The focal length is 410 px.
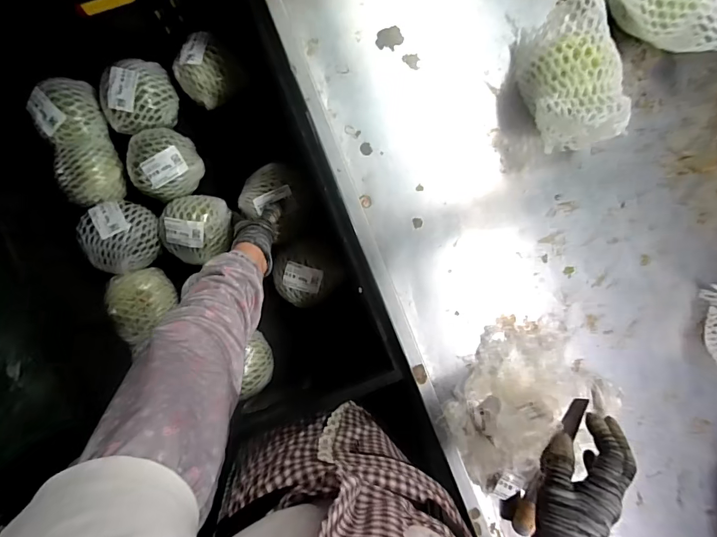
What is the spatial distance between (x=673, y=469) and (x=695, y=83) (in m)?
0.539

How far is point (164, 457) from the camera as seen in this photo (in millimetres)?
248

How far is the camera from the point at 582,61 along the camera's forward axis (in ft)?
1.527

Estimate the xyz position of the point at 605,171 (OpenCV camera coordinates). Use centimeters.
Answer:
(33.7, -13.3, 57.0)

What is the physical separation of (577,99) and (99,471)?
55.5 cm

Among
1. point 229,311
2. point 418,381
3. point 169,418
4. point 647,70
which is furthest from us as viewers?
point 647,70

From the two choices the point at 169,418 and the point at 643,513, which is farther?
the point at 643,513

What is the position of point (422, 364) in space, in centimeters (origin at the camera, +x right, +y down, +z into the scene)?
(8.0, 12.2, 51.7)

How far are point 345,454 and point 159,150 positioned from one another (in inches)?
19.36

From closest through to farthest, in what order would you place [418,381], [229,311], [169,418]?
[169,418]
[229,311]
[418,381]

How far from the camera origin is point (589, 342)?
0.561 m

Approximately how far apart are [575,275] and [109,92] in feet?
2.346

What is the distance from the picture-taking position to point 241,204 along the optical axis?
633 millimetres

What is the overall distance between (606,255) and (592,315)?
0.276 feet

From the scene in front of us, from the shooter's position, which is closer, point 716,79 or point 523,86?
point 523,86

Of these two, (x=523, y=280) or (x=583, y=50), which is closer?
(x=583, y=50)

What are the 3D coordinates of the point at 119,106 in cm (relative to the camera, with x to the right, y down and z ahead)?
(-35.6, -24.2, 60.6)

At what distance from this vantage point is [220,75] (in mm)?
621

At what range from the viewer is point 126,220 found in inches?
23.45

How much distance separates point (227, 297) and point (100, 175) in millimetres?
343

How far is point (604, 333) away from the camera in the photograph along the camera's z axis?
0.563 meters

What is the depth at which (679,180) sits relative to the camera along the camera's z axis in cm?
58.4

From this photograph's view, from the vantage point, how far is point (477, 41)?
0.544 meters
